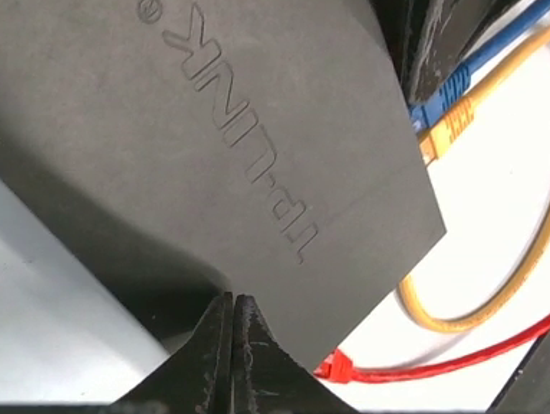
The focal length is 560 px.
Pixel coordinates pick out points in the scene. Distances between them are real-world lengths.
As the crow flies, point (407, 177) to point (285, 79) is 6.1 centimetres.
The estimated distance from point (447, 141) to point (39, 49) is 15.3 centimetres.
Of point (125, 2) and point (447, 141), the lower depth value goes to point (125, 2).
In the real scene, point (154, 2) and point (349, 306) are separated by 11.4 centimetres, point to point.
Relative to the camera, point (285, 79) sits at a depth of 15.1 centimetres.
The distance between the lens and point (154, 2) is 12.5 centimetres.
